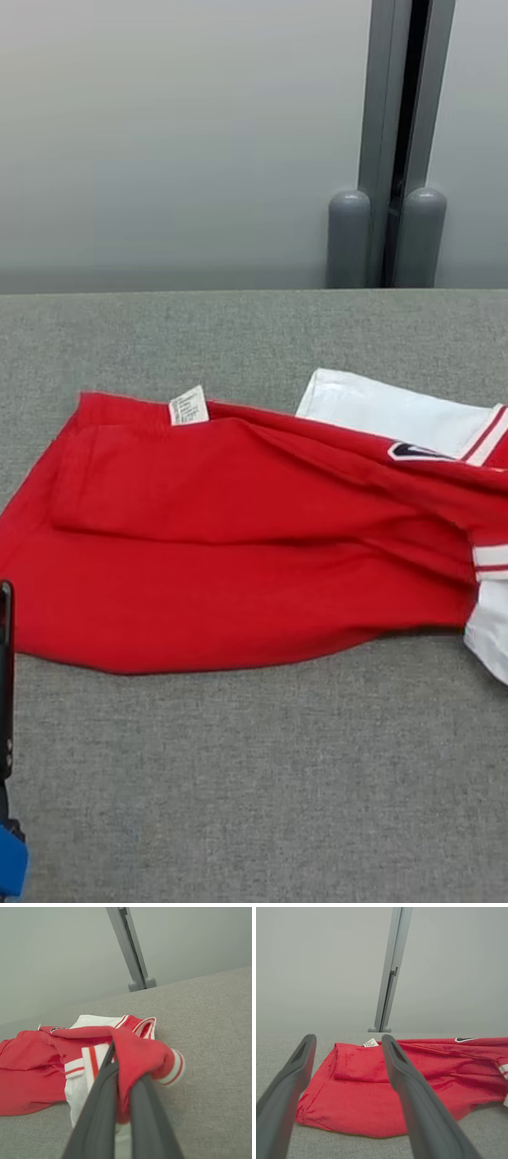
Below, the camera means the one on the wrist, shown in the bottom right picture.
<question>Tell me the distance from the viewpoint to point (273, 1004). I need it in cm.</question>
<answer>Its depth is about 60.5 cm.</answer>
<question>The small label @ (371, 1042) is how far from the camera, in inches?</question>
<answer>Close to 15.1 in.</answer>
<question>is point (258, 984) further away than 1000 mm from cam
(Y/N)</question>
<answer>N</answer>
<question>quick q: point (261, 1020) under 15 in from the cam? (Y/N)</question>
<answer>N</answer>
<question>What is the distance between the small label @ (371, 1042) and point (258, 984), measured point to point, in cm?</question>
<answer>Roughly 50.2 cm in a straight line.</answer>
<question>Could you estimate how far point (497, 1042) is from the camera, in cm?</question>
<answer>Looks like 29.3 cm.</answer>
